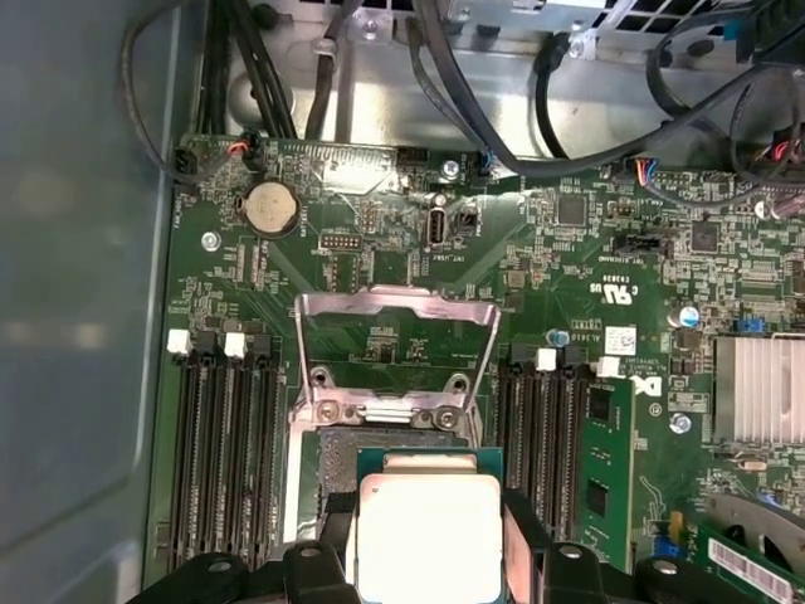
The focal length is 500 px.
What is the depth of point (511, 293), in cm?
20.4
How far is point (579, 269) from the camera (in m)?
0.21
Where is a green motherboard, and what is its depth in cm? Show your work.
Position in the image: (616, 286)
Edges: (162, 362), (716, 362)
Span in pixels = 716 - 162 = 554 px
Physical span: about 22.5 cm
Distance = focal length * physical span / span in pixels = 500 * 22.5 / 554 = 20.3 cm
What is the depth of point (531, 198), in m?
0.21
